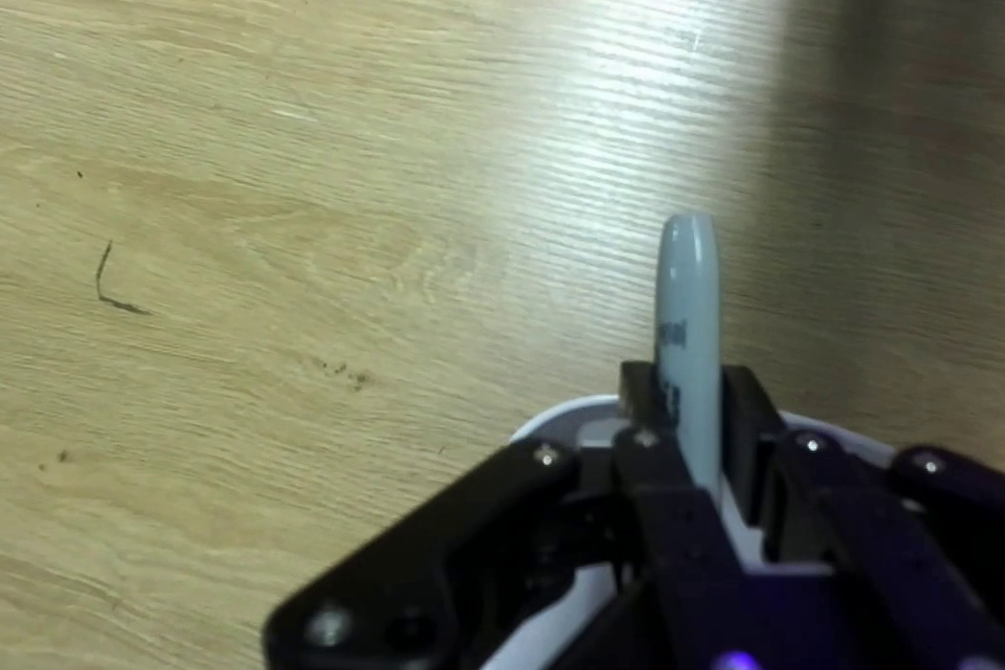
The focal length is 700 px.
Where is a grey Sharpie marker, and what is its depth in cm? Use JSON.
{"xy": [687, 269], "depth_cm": 16.2}
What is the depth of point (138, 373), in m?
0.317
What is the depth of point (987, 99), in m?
0.319
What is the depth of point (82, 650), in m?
0.302
